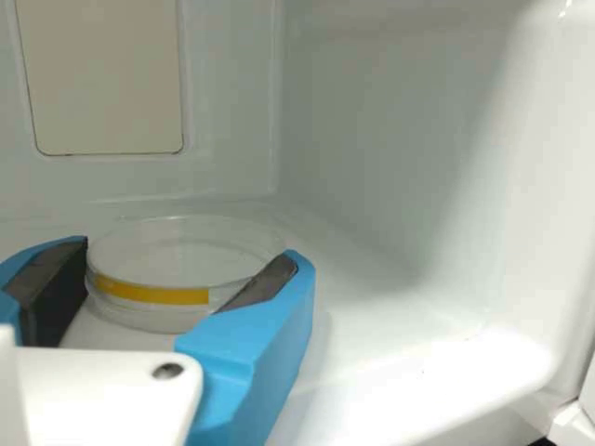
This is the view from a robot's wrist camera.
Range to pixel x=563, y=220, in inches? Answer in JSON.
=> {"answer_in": 6.2}
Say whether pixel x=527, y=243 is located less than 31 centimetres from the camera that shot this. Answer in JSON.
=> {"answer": true}
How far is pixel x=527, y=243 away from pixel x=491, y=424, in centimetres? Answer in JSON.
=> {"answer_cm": 7.1}
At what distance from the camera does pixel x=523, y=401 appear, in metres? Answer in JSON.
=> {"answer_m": 0.162}
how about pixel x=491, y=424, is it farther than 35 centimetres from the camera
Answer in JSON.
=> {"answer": false}
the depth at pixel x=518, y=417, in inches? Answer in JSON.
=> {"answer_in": 6.4}
